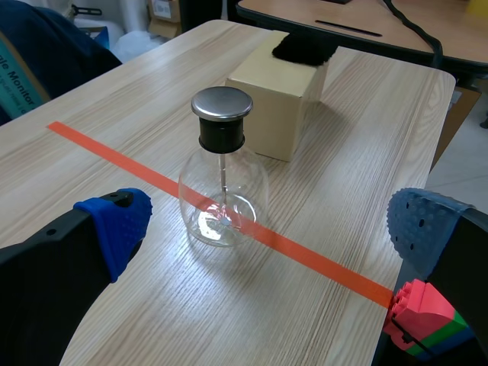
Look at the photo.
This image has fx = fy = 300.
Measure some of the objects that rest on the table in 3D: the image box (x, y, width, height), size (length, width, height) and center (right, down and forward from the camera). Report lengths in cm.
clear glass bottle: [178, 87, 90, 159]; [8.5, 6.0, 15.4]; [-2.0, -0.1, 28.4] cm

